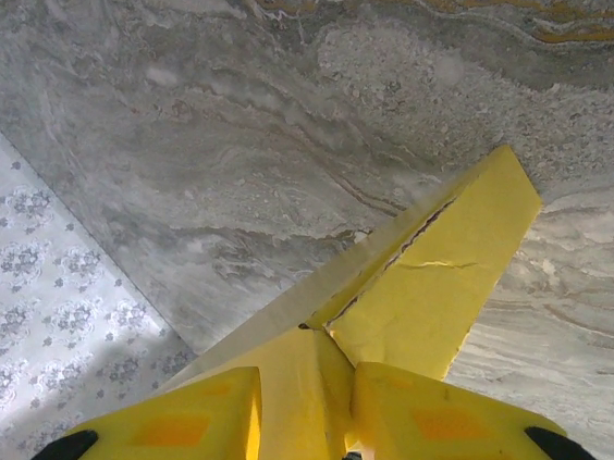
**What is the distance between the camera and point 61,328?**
Roughly 64.5 centimeters.

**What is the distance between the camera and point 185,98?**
Roughly 28.8 centimeters.

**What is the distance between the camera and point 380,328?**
Roughly 11.2 centimeters.

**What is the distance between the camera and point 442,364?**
Roughly 12.2 centimeters.

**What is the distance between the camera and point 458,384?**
Roughly 31.4 centimeters.

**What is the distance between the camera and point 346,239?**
Roughly 28.3 centimeters.

